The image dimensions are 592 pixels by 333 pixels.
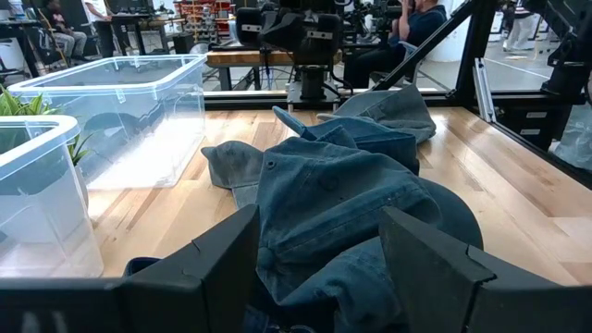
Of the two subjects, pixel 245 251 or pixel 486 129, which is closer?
pixel 245 251

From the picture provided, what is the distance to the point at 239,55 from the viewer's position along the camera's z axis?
1735 millimetres

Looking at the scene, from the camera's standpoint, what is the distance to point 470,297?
2.40 inches

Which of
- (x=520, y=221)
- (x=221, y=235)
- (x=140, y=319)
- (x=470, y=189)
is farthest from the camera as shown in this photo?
(x=470, y=189)

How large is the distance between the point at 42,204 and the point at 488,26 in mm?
809

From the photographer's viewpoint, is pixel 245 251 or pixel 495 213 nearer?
pixel 245 251

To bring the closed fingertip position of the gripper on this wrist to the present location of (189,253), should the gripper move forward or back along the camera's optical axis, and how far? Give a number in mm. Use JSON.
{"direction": "back", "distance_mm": 42}

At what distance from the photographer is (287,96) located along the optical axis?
765mm

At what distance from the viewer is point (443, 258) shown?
69 millimetres

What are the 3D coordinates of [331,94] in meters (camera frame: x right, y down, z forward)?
(0.085, -0.187, 0.754)

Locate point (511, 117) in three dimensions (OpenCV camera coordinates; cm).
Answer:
(53.5, -13.1, 74.4)

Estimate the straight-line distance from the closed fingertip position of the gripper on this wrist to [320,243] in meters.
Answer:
0.11

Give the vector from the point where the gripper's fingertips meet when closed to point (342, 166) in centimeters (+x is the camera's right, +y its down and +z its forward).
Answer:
(2.5, -2.2, 12.4)

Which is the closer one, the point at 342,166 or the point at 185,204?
the point at 342,166

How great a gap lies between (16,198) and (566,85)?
1.02 meters

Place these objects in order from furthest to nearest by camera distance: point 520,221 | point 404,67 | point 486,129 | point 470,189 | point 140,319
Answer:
1. point 404,67
2. point 486,129
3. point 470,189
4. point 520,221
5. point 140,319

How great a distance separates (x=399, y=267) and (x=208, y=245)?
57 millimetres

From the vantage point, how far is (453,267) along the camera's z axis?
6.5 cm

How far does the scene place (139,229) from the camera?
13.88 inches

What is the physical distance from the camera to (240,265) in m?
0.08

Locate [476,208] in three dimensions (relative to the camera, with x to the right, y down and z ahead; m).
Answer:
(0.223, 0.049, 0.370)

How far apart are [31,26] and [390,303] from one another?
478.6 cm

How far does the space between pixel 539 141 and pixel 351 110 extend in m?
0.58

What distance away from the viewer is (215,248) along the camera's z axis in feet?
0.23

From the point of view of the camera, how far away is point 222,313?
0.218ft

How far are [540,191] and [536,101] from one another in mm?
466

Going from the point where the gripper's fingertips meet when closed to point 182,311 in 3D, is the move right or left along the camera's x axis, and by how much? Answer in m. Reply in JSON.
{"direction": "left", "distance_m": 0.028}
